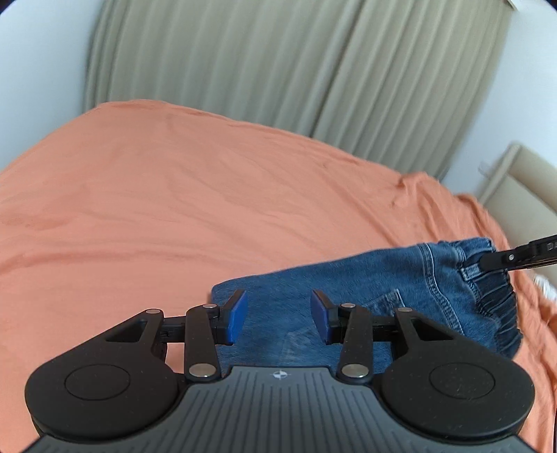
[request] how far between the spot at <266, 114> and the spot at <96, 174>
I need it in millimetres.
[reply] Straight line: 1101 millimeters.
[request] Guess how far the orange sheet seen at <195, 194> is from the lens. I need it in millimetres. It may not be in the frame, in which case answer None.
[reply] I'd estimate 406 millimeters.
